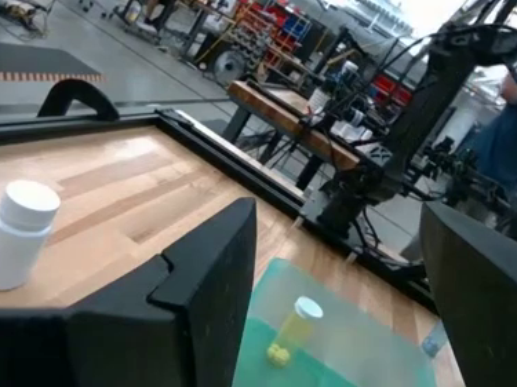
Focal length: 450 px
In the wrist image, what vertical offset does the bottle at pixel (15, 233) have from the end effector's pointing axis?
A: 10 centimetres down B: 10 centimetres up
A: 10 centimetres down
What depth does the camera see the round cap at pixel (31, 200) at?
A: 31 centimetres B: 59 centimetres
A: 31 centimetres
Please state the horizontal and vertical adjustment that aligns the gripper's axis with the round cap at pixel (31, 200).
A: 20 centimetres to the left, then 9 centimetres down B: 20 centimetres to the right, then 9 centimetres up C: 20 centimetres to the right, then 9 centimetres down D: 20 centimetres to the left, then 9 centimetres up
A: 20 centimetres to the left, then 9 centimetres down
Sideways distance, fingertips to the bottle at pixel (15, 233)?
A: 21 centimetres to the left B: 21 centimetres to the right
A: 21 centimetres to the left
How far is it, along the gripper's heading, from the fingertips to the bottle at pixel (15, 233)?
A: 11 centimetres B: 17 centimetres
B: 17 centimetres
